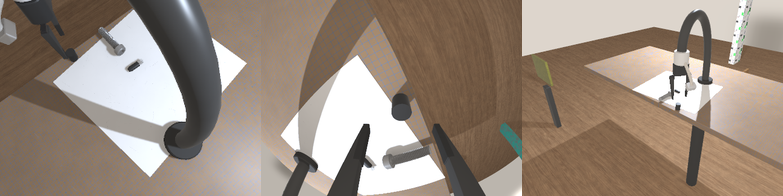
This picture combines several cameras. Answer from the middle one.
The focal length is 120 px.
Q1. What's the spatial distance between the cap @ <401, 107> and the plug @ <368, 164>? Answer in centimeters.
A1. 17.8 centimeters.

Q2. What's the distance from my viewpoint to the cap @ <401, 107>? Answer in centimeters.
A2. 13.9 centimeters.

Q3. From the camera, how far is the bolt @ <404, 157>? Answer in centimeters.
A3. 19.8 centimeters.

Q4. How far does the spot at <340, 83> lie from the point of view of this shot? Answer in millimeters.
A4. 160 millimeters.

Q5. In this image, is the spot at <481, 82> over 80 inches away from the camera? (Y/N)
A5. N.

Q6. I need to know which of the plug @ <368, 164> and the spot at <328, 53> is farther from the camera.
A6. The plug @ <368, 164>.

